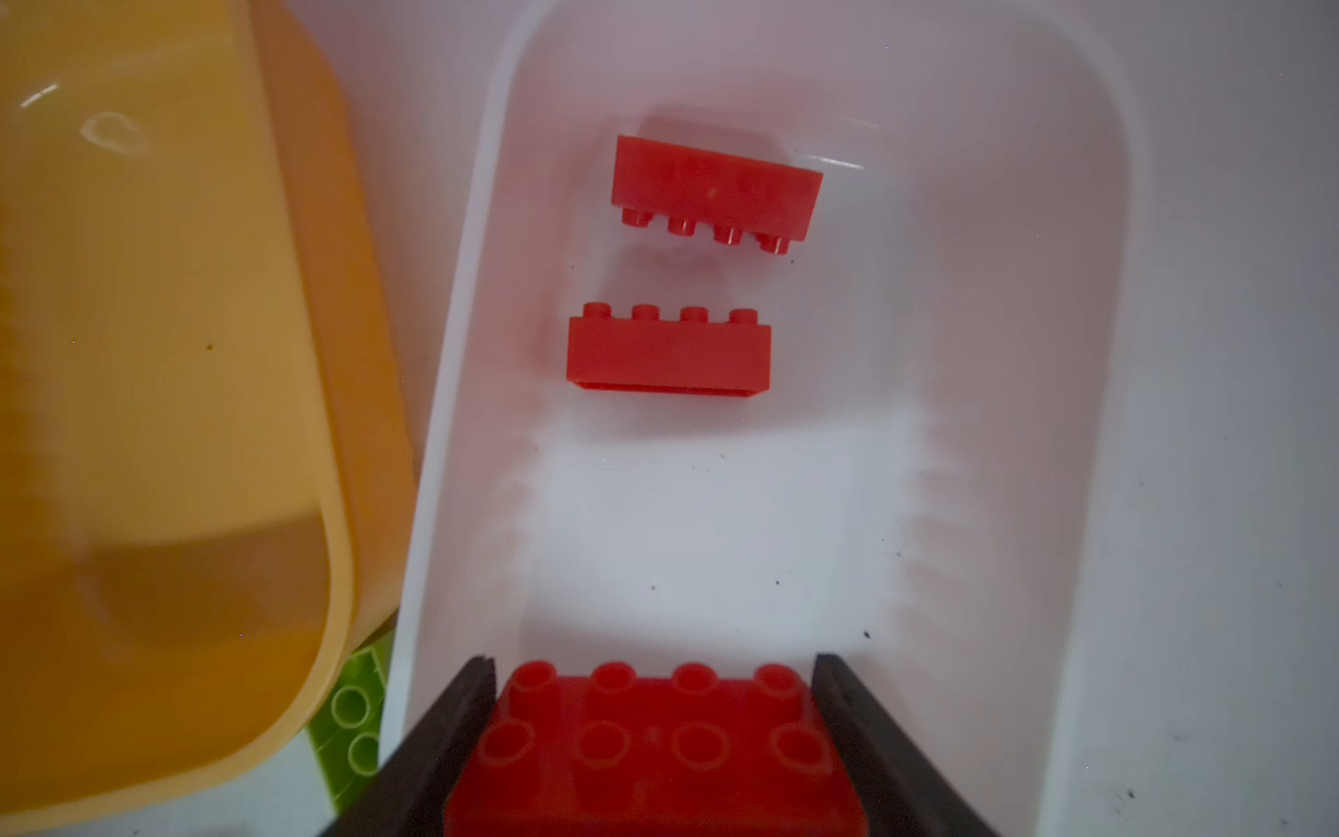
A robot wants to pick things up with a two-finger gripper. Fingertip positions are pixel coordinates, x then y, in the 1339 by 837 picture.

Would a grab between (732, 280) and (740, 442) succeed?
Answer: Yes

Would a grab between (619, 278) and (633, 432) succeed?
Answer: Yes

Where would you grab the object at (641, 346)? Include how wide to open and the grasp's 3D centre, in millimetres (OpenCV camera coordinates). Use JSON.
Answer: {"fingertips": [[666, 425], [669, 288]], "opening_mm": 46, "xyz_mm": [9, -20, 170]}

